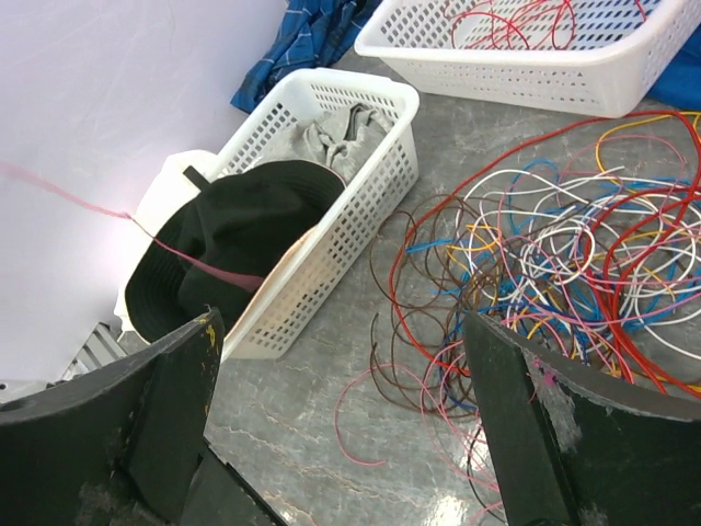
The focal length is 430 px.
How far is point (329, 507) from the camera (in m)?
0.38
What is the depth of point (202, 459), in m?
0.47
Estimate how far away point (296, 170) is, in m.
0.47
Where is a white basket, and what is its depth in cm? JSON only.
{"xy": [617, 57], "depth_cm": 28.8}
